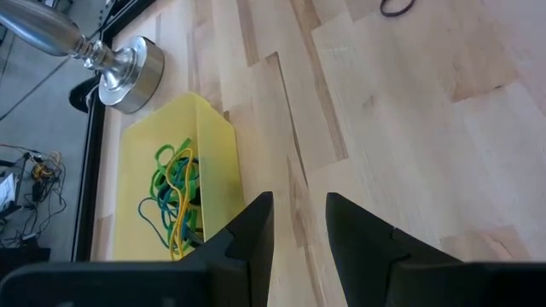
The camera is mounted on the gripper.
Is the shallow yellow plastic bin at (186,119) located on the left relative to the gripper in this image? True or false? True.
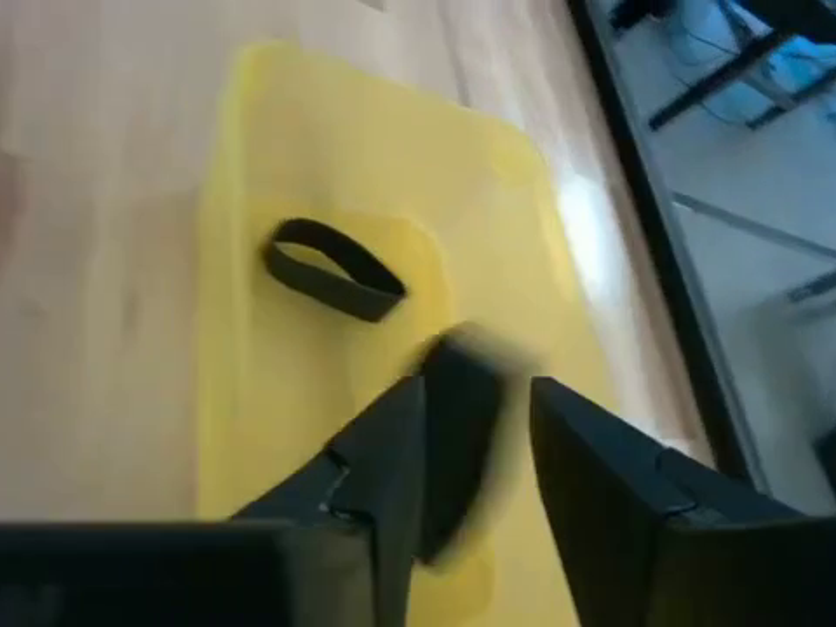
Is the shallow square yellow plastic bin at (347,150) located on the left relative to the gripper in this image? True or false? True.
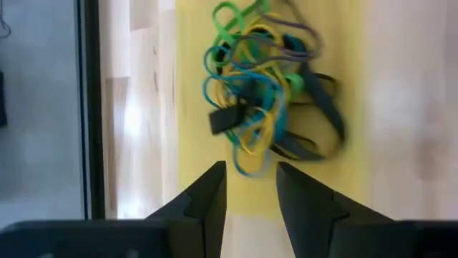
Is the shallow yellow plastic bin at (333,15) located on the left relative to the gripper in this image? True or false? False.
